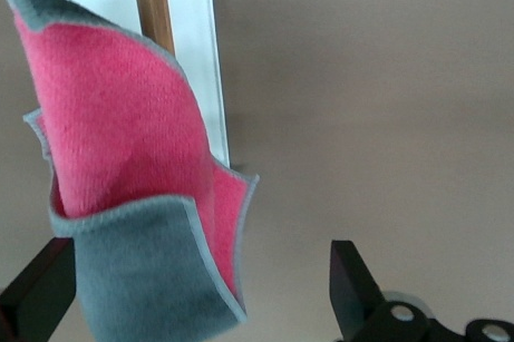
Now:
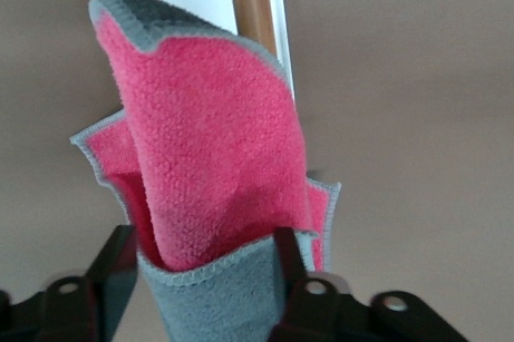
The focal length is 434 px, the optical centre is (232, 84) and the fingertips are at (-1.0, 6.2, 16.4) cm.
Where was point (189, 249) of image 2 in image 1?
[81, 200]
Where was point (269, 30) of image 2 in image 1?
[165, 29]
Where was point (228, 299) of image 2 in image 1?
[114, 248]
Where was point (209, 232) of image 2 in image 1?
[99, 188]
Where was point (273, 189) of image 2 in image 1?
[166, 162]
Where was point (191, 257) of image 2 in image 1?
[83, 208]
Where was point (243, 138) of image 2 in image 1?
[138, 115]
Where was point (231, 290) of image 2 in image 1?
[117, 240]
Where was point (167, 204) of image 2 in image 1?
[63, 160]
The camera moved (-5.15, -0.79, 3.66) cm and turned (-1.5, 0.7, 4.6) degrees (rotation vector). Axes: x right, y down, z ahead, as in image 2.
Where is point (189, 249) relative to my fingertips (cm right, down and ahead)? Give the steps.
Same point in image 1: (81, 200)
Lens distortion: small
Corrected for the turn = (81, 200) rotated by (1.5, -0.7, -4.6) degrees = (85, 200)
Parallax in x = 85 - 189 = -104 px
Pixels from centre = 85 - 232 = -147 px
Depth = (focal length * move right - pixels from centre * move ahead) / parallax = (434 * (-5.15) - (-147) * 3.66) / (-104) = (-2235.1 - (-538.02)) / (-104) = -1697.08 / (-104) = 16.3 cm
Right of the camera = (x - centre x) * depth / focal length = (189 - 232) * 16.3 / 434 = -1.6 cm
Down from the camera = (y - centre y) * depth / focal length = (249 - 84) * 16.3 / 434 = 6.2 cm
From the fingertips = (right, down, depth) - fingertips = (-1.6, 6.2, 16.3) - (-1.0, 6.2, 16.4) = (-0.6, 0.0, -0.1) cm
Between the fingers? yes
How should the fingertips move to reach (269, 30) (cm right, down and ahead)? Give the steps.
Same point in image 1: (165, 29)
Lens distortion: small
Corrected for the turn = (165, 29) rotated by (1.5, -0.7, -4.6) degrees = (155, 23)
Parallax in x = 155 - 269 = -114 px
Pixels from centre = 155 - 232 = -77 px
Depth = (focal length * move right - pixels from centre * move ahead) / parallax = (434 * (-5.15) - (-77) * 3.66) / (-114) = (-2235.1 - (-281.82)) / (-114) = -1953.28 / (-114) = 17.1 cm
Right of the camera = (x - centre x) * depth / focal length = (269 - 232) * 17.1 / 434 = 1.5 cm
Down from the camera = (y - centre y) * depth / focal length = (30 - 84) * 17.1 / 434 = -2.1 cm
From the fingertips = (right, down, depth) - fingertips = (1.5, -2.1, 17.1) - (-1.0, 6.2, 16.4) = (2.5, -8.3, 0.7) cm
Between the fingers? no
